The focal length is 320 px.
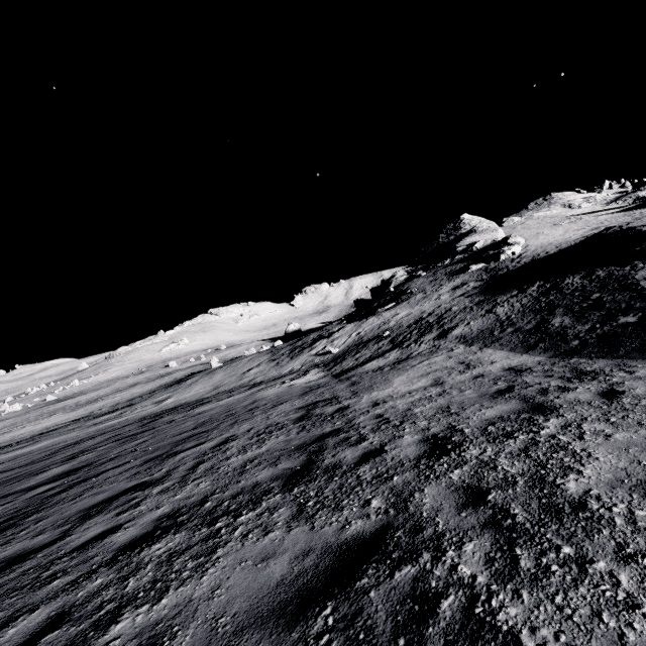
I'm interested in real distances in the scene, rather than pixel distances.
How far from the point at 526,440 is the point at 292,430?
5276 millimetres

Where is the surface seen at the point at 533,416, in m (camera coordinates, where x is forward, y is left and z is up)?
(5.08, -3.31, -1.47)

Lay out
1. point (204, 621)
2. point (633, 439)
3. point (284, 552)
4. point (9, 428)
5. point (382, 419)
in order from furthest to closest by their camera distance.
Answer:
point (9, 428) > point (382, 419) > point (633, 439) > point (284, 552) > point (204, 621)

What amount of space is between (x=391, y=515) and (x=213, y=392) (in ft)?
82.3

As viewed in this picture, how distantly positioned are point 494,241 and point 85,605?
57.9 meters

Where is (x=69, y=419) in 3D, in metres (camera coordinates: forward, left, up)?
(35.34, 27.78, -10.55)

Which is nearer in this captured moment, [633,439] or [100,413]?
[633,439]

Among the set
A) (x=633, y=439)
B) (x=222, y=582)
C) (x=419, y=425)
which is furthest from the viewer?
(x=419, y=425)

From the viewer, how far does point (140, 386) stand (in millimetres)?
51312

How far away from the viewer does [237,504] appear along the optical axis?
4.52 m

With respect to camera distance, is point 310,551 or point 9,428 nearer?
point 310,551

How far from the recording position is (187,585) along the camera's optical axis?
9.77 feet

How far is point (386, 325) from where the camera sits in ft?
90.3

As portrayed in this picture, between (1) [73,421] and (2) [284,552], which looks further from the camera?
(1) [73,421]

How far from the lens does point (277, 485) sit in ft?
15.9

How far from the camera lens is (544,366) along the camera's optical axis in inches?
345

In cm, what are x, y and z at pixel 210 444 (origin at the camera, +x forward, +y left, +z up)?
(855, 298, -322)

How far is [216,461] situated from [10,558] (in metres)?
3.22

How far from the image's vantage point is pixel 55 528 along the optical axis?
18.3ft

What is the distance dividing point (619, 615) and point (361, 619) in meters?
1.43

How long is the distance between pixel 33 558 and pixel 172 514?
6.30 feet

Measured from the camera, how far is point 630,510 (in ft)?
8.16

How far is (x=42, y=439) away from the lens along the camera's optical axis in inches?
1018
